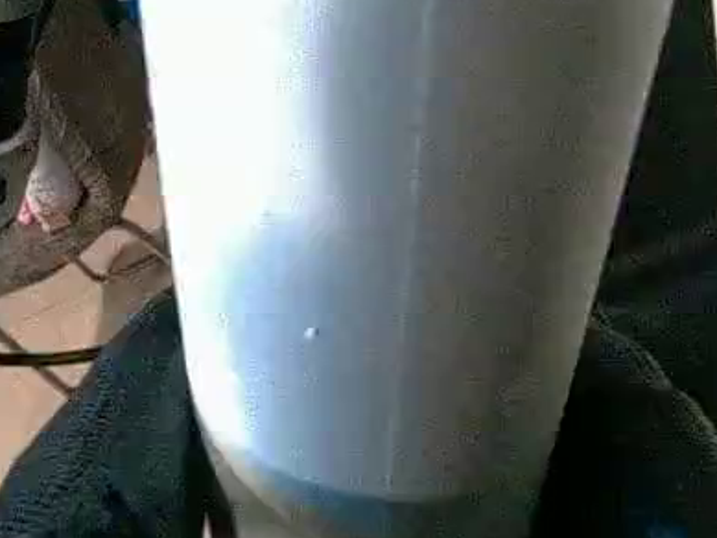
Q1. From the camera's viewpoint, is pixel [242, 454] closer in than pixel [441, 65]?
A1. no

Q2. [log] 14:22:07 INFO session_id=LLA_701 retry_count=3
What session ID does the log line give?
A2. LLA_701

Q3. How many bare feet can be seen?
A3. Just one

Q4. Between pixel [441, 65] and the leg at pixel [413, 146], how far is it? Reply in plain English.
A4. I get 0.2 inches.

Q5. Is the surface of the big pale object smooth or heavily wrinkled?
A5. It looks mostly smooth, with a faint line running down it and a tiny bright speck.

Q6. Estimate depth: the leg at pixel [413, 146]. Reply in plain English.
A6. The depth is 1.9 inches.

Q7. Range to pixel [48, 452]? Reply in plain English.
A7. Approximately 2.5 inches.

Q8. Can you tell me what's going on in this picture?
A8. A large, smooth, whitish rounded object fills the middle of the view, with dark fabric on both sides and a tiled floor and a bare foot at the left.

